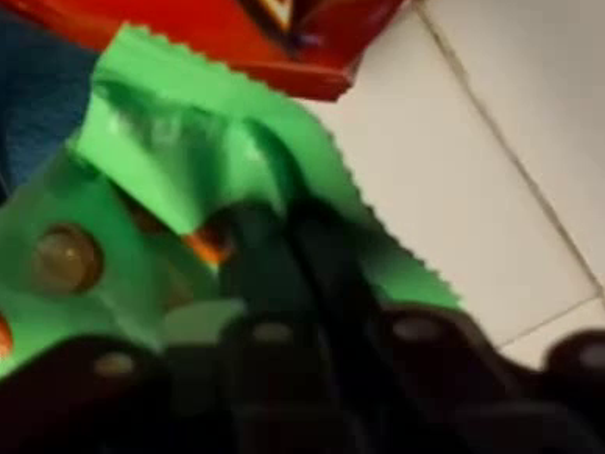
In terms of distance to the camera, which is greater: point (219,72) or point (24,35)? The farther one is point (24,35).
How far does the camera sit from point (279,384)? Roughly 11.8 centimetres.
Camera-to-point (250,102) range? 16.4 centimetres from the camera.
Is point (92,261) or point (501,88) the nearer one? Point (92,261).
